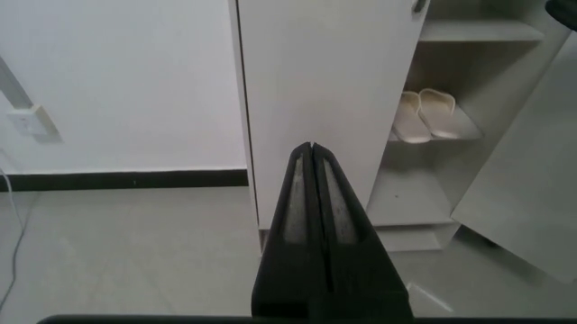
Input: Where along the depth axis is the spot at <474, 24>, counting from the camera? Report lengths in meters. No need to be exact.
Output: 0.46 m.
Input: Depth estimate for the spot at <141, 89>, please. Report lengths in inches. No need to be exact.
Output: 26 in.
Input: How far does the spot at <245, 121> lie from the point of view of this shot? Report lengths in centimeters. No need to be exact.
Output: 42 cm.
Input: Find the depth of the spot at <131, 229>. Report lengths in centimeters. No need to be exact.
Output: 77 cm.
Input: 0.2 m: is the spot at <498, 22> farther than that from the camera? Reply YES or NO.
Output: YES.
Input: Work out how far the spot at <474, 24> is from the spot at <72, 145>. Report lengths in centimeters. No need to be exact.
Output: 92 cm.
